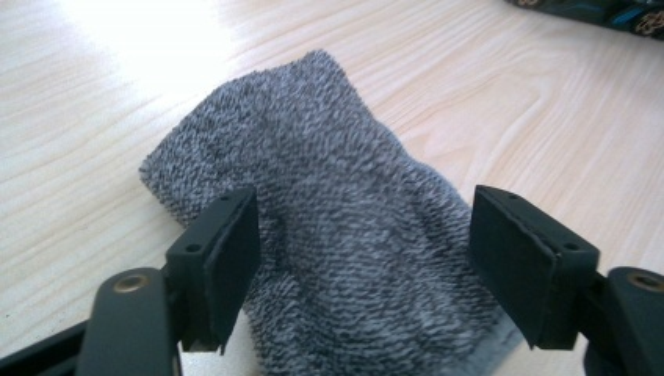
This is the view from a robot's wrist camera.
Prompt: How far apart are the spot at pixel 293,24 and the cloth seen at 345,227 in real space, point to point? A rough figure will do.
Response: 168 millimetres

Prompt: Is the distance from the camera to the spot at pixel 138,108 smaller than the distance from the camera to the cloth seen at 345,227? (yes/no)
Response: No

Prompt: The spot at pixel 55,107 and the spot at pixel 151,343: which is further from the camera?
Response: The spot at pixel 55,107

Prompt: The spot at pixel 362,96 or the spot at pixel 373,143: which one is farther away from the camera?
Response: The spot at pixel 362,96

